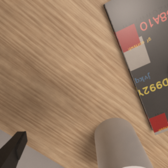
Q: distance camera the mug at [119, 146]
Use cm. Use a full sentence.
A: Relative to the camera, the mug at [119, 146] sits at a depth of 22.9 cm.
Q: Measure the straight-line distance from the book at [155, 54] to the mug at [119, 146]. Use cm. Use a full sentence.
A: The real-world distance between the book at [155, 54] and the mug at [119, 146] is approximately 14.3 cm.
Q: Quick one: the book at [155, 54] nearer the lens than the spot at [75, 167]? Return a boolean.
A: True
Q: closest to cam between the spot at [1, 54] and the spot at [142, 140]? Use a full sentence.
A: In the depth comparison of the spot at [1, 54] and the spot at [142, 140], the closer one is the spot at [1, 54].
